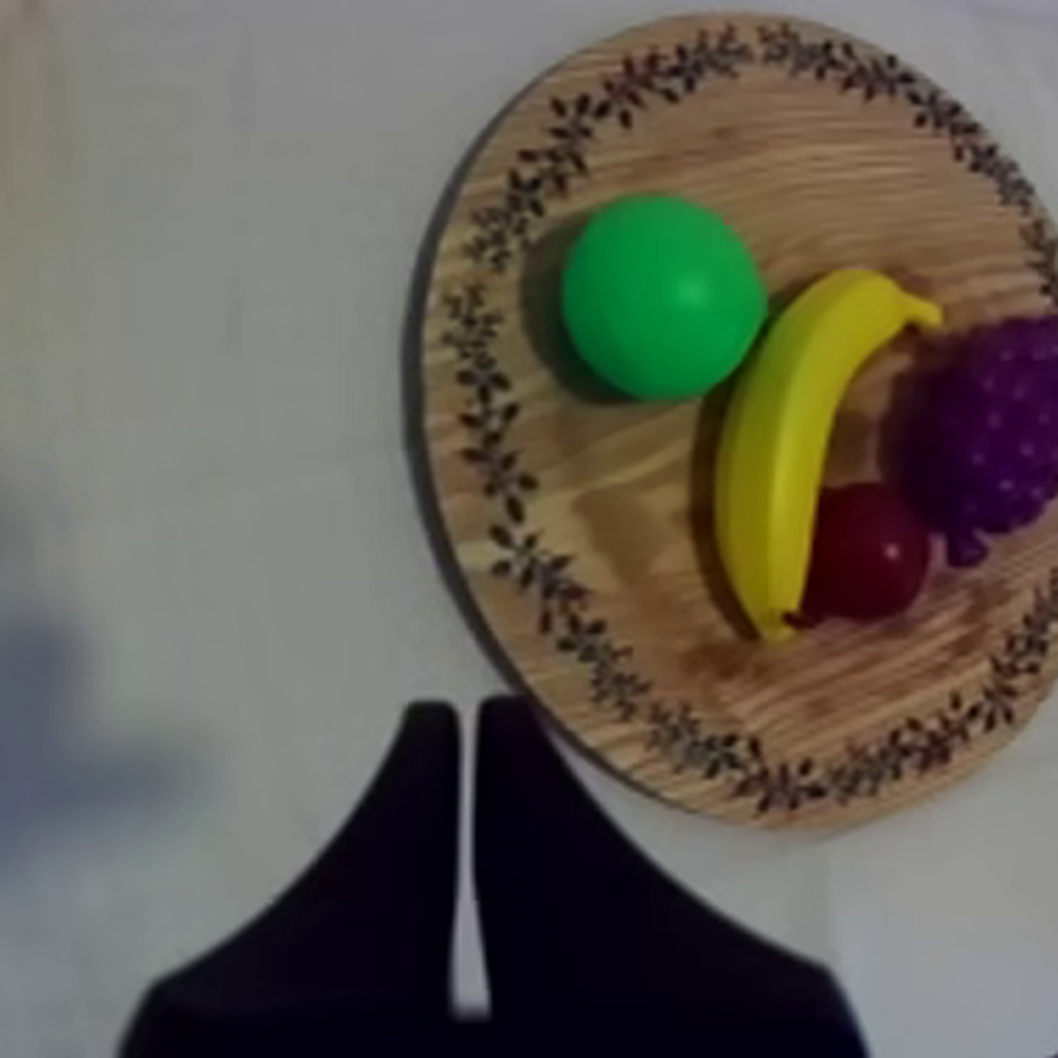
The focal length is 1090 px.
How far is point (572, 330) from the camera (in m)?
0.35
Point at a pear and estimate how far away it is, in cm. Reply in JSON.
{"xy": [662, 294], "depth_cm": 33.8}
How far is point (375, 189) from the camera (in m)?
0.38
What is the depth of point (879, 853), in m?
0.41
